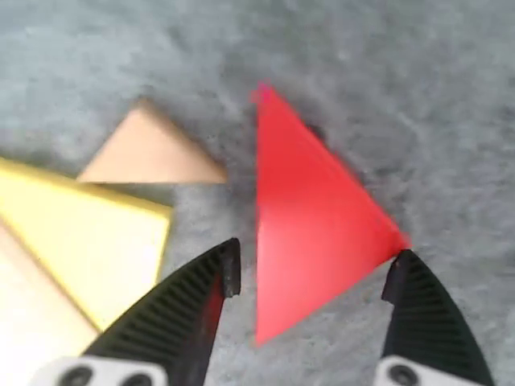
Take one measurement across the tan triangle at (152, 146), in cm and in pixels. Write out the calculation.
Actual size ≈ 2.5 cm
Edge pixels: (152, 104), (152, 182)
Size in the image = 182 - 104 = 78 px
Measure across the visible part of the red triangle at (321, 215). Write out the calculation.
Actual size ≈ 4.2 cm
Edge pixels: (257, 215), (387, 216)
Size in the image = √((387 - 257)² + (216 - 215)²) = 130 px
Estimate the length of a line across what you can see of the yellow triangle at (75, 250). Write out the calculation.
Actual size ≈ 5.2 cm
Edge pixels: (16, 233), (156, 274)
Size in the image = √((156 - 16)² + (274 - 233)²) = 146 px
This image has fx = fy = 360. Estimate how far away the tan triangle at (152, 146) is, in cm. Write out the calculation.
Distance = focal length · actual size / size in the image = 360 · 2.5 / 78 = 11.5 cm
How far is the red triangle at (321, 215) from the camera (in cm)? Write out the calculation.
Distance = focal length · actual size / size in the image = 360 · 4.2 / 130 = 11.6 cm
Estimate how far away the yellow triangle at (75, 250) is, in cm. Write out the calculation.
Distance = focal length · actual size / size in the image = 360 · 5.2 / 146 = 12.8 cm
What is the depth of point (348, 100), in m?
0.113
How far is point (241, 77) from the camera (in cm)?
11.3
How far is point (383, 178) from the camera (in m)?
0.122
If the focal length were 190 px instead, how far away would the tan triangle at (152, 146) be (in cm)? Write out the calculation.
Distance = focal length · actual size / size in the image = 190 · 2.5 / 78 = 6.1 cm
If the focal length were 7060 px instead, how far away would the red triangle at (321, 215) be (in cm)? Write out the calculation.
Distance = focal length · actual size / size in the image = 7060 · 4.2 / 130 = 228.1 cm
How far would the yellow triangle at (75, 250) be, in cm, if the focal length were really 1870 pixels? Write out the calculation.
Distance = focal length · actual size / size in the image = 1870 · 5.2 / 146 = 66.6 cm
